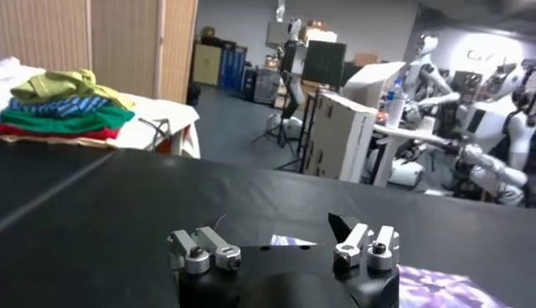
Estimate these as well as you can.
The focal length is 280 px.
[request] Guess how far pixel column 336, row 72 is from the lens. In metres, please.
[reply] 2.15 m
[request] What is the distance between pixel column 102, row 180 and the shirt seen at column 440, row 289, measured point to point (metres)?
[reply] 0.53 m
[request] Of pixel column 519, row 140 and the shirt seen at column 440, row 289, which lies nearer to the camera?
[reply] the shirt seen at column 440, row 289
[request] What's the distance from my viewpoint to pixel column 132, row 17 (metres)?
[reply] 1.89 m
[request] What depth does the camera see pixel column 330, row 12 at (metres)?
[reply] 6.45 m
